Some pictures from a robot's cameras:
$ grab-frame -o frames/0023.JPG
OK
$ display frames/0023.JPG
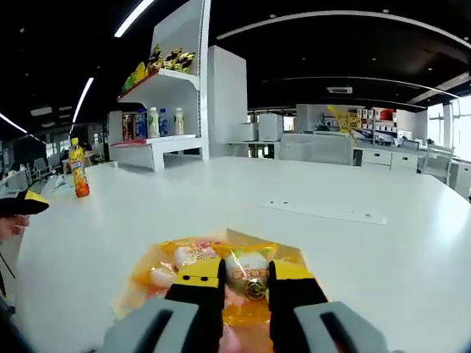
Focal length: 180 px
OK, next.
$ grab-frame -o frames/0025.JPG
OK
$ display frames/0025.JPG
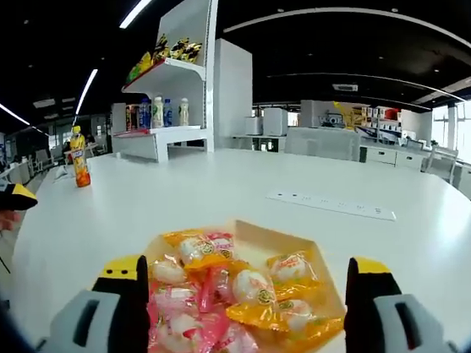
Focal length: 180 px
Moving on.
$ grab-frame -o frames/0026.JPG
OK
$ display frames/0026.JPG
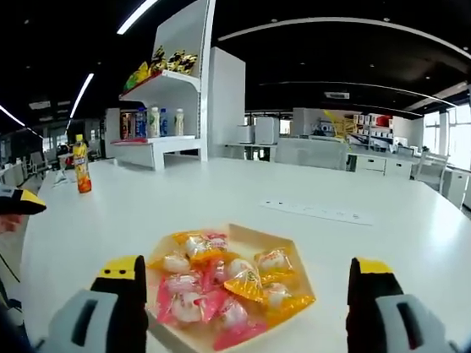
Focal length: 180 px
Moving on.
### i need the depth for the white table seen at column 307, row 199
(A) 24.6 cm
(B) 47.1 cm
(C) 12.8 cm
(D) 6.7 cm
B

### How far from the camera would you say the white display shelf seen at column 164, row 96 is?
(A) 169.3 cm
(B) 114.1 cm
B

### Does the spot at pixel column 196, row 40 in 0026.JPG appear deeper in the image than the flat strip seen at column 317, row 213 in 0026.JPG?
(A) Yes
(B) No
A

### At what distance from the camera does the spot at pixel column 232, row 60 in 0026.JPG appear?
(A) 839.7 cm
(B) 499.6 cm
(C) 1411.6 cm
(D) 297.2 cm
D

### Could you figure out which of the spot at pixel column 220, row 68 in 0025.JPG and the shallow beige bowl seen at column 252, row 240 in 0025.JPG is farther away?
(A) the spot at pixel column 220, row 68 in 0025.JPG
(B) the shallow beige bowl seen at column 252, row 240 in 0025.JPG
A

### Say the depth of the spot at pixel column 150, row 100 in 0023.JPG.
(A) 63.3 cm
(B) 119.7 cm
B

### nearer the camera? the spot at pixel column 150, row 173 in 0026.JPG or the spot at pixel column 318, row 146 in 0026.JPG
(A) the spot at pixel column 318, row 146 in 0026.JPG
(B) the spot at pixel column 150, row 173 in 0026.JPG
B

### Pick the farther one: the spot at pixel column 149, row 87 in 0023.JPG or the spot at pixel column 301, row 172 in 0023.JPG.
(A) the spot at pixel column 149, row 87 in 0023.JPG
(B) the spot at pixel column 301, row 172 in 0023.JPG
A

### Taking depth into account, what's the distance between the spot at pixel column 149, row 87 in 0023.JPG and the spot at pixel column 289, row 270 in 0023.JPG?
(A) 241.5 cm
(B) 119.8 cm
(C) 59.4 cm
B

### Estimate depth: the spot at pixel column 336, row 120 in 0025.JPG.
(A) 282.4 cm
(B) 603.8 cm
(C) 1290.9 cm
B

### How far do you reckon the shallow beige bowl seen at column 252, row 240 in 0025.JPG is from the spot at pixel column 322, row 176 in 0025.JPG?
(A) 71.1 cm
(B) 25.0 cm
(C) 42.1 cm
C

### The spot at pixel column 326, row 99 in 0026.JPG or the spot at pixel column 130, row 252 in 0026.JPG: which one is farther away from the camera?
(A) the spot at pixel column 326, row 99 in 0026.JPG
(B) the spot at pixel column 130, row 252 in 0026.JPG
A

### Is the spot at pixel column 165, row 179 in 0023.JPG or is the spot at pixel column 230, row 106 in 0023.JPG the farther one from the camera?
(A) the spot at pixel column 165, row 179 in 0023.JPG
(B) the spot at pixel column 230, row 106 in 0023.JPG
B

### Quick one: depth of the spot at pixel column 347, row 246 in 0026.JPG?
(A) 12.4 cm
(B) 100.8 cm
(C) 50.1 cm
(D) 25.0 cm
D

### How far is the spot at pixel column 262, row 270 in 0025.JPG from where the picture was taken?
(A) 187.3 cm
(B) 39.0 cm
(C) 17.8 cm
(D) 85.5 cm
C

